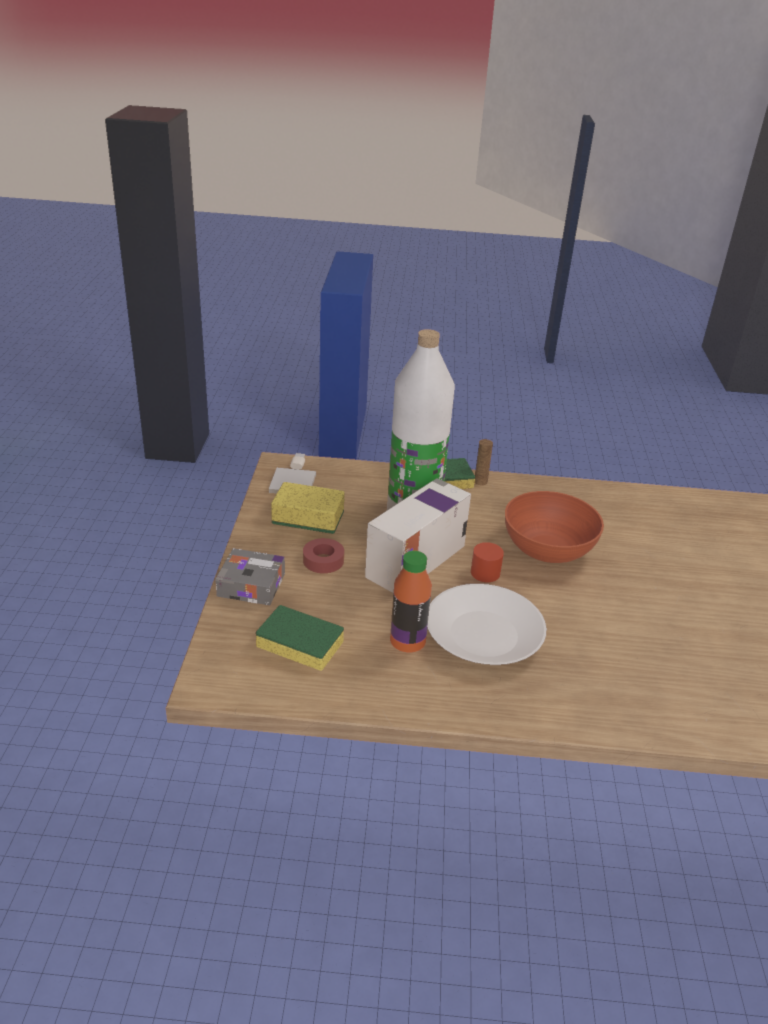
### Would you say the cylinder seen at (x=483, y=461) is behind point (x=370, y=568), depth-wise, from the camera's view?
yes

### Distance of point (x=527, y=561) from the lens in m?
1.34 m

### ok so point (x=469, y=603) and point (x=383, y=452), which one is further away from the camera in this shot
point (x=383, y=452)

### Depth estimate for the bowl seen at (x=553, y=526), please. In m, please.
1.40 m

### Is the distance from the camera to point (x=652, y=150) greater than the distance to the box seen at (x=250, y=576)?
yes

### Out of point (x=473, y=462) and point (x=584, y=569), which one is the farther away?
point (x=473, y=462)

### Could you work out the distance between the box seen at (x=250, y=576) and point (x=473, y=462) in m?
2.07 m

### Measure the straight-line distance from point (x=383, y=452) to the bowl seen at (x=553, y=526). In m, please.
1.87 m

